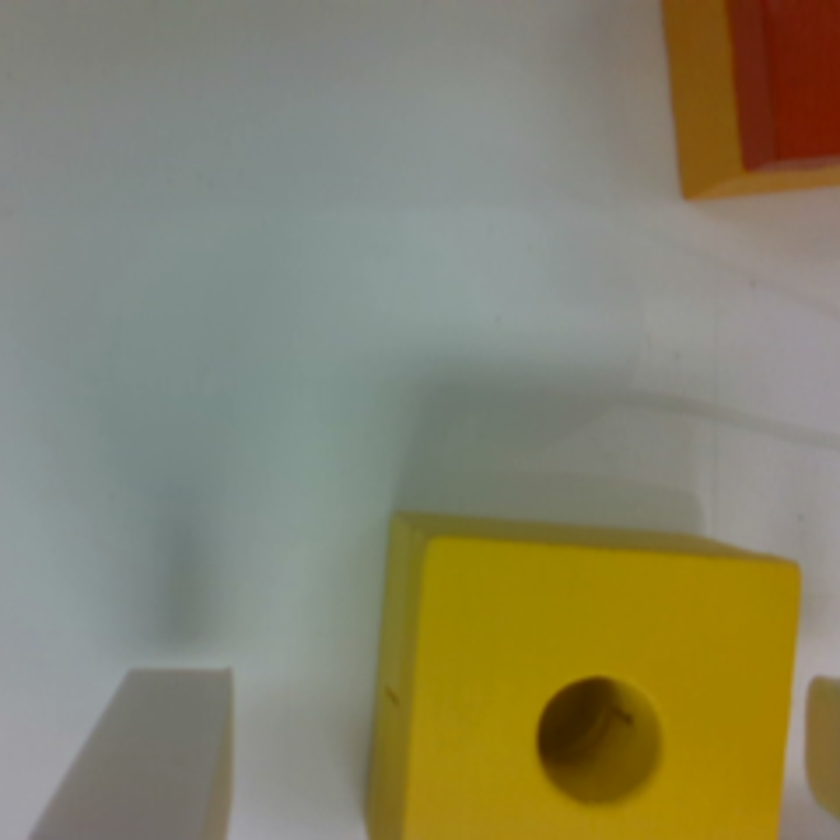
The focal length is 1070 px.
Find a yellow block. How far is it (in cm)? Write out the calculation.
Location: (586, 684)
Edges: (379, 675), (784, 707)
Size in pixels = √((784 - 379)² + (707 - 675)²) = 406 px
Real size ≈ 5.4 cm
Distance from the camera = focal length × real size / size in pixels = 1070 × 5.4 / 406 = 14.2 cm
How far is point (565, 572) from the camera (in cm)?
13.9
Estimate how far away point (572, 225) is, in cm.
16.6
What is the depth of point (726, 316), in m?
0.168
